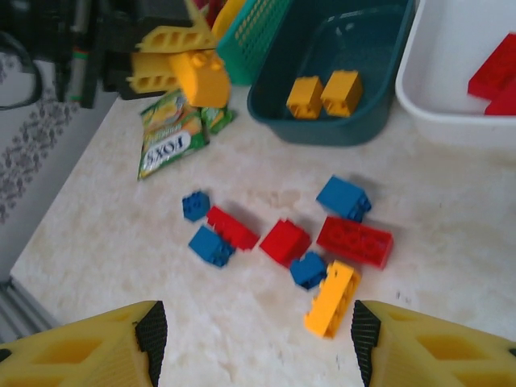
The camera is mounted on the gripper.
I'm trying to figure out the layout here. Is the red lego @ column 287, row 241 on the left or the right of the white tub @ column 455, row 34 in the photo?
left
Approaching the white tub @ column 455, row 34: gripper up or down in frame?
up
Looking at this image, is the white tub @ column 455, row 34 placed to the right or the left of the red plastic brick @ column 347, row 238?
right
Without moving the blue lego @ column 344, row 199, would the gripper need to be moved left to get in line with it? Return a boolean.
false
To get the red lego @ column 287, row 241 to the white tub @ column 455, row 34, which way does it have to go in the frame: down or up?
up
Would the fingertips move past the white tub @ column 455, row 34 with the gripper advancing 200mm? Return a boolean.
false
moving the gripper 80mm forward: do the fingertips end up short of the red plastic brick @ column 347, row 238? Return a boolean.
true
